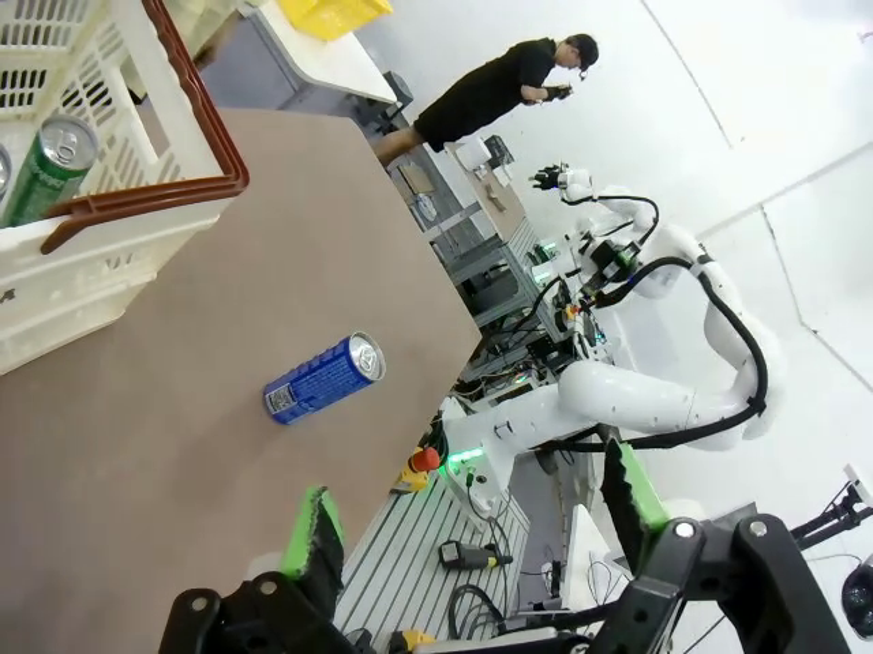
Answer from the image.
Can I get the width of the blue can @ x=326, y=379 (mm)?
around 49 mm
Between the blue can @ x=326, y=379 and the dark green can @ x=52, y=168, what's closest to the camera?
the dark green can
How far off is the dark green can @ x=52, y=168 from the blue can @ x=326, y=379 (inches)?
around 12.3 in
